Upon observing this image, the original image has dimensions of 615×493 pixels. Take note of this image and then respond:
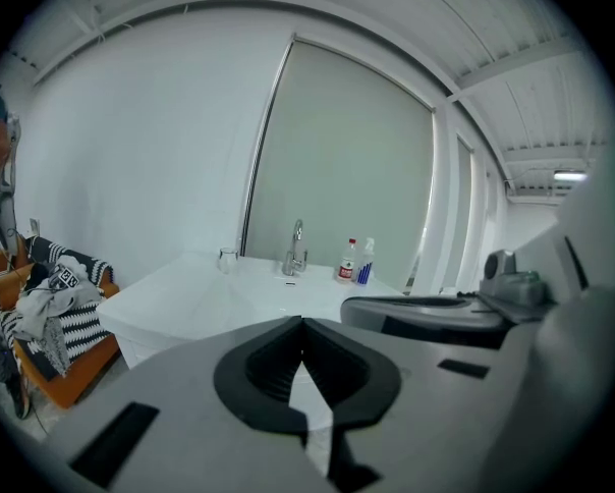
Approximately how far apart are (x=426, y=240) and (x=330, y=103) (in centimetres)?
148.3

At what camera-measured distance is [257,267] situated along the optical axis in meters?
0.69

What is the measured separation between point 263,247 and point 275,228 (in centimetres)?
13.2

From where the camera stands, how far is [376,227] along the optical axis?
111.7 cm

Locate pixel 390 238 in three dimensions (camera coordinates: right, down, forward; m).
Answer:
(0.683, -0.060, 1.185)

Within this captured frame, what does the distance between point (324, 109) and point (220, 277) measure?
1.20m

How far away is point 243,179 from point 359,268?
711 mm

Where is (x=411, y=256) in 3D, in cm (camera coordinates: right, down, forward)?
(99.4, 9.6, 131.7)

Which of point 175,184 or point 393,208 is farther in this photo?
point 393,208

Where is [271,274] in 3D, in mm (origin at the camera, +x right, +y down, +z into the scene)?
(-163, 128, 678)

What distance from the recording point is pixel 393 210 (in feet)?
3.76

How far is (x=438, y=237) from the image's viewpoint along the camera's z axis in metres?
1.23

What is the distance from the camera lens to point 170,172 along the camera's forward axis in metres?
0.54

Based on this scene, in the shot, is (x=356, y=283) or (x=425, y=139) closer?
(x=356, y=283)

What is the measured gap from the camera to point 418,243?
1.32 metres

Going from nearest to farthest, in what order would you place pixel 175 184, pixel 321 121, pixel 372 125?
pixel 175 184
pixel 321 121
pixel 372 125

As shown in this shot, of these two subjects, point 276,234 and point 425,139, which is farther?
point 425,139

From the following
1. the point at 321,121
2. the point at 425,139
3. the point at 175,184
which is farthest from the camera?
the point at 425,139

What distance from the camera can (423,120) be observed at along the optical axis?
112.8 centimetres

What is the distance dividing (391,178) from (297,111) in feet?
2.82

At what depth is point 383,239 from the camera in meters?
1.16

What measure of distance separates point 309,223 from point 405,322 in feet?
2.96

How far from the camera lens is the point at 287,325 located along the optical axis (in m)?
0.09
